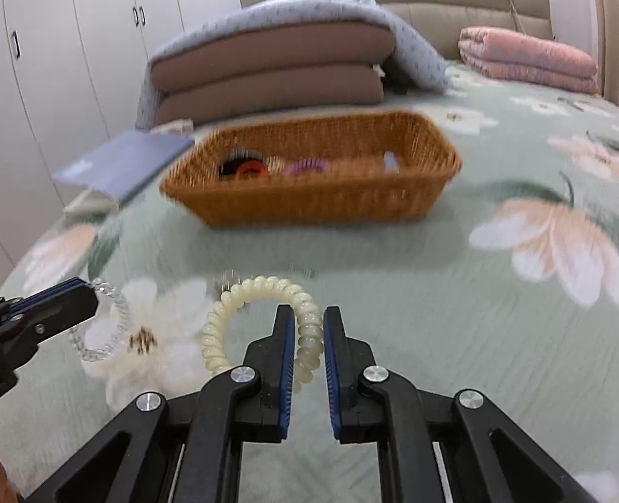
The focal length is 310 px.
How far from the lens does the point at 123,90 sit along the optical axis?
4.077ft

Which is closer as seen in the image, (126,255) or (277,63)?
(126,255)

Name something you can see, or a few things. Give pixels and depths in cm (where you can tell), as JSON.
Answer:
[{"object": "pink quilt", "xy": [531, 57], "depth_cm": 81.6}, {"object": "wicker basket", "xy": [436, 163]}, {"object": "cream spiral hair tie", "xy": [255, 304]}]

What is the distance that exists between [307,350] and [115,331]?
0.201 metres

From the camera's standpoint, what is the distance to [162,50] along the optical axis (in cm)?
61.8

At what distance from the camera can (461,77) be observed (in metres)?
0.931

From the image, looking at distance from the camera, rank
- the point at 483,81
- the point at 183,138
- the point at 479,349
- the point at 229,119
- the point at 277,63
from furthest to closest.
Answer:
the point at 483,81 → the point at 229,119 → the point at 277,63 → the point at 183,138 → the point at 479,349

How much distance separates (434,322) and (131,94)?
69.76 inches

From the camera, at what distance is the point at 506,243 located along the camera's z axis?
0.773 ft

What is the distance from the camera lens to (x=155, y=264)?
289mm

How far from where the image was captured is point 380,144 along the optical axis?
38.0cm

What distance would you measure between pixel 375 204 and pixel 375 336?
0.122 meters

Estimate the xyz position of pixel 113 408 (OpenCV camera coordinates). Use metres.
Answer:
(-0.139, 0.114, 0.167)

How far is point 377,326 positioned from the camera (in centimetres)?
20.0

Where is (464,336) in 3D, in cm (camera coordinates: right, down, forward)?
(10.1, 5.7, 17.9)

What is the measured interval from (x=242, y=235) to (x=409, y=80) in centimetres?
68.7

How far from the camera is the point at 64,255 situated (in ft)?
1.102

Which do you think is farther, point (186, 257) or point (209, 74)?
point (209, 74)
